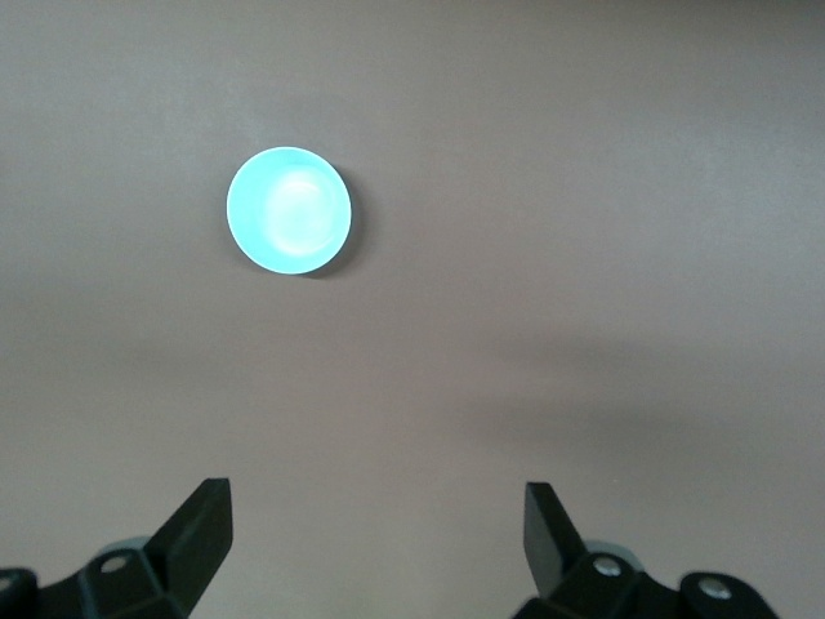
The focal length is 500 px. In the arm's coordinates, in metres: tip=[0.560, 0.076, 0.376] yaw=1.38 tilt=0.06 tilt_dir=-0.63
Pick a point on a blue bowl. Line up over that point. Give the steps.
Blue bowl: at (290, 210)
Where the gripper would land: (410, 308)
Gap right in the picture ≈ -0.121 m
Gap up in the picture ≈ 0.104 m
Picture right, in the arm's axes = (cos(yaw), sin(yaw)) = (cos(1.38), sin(1.38)) = (0.190, 0.982)
Picture up, in the arm's axes = (-sin(yaw), cos(yaw)) = (-0.982, 0.190)
Move = gap right × picture right + gap up × picture up = -0.121 × (0.190, 0.982) + 0.104 × (-0.982, 0.190) = (-0.125, -0.099) m
New position = tip + move = (0.560, 0.076) + (-0.125, -0.099) = (0.435, -0.023) m
Distance to move = √((-0.125)² + (-0.099)²) = 0.159 m
Already lined up (within 0.02 m)? 0.159 ≥ 0.02, so no
